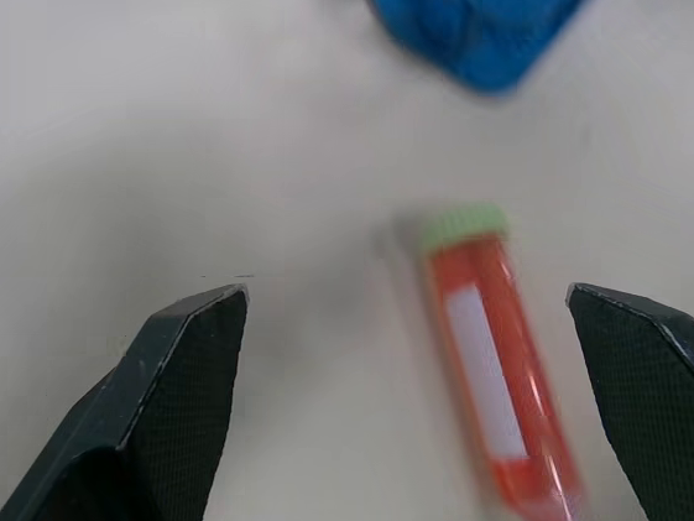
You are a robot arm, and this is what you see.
**How far from the surface at (471,400) is the surface at (478,63)?**
14.5 cm.

**Give me the depth of the surface at (417,296).**
18.5 cm.

**What's the distance from my viewpoint to the surface at (422,53)?**
21.8 cm.

**What's the z-distance of the surface at (464,229) from the camera?**
18.0 cm.

**How much farther away does the surface at (478,63) sit than the surface at (471,400)?**
4.6 cm.

**I need to know which is nearer the camera, the surface at (645,391) or the surface at (532,69).**
The surface at (645,391).

**Could you tell me how far apart the surface at (645,391) and the surface at (417,296) really are?**
11.4 cm.

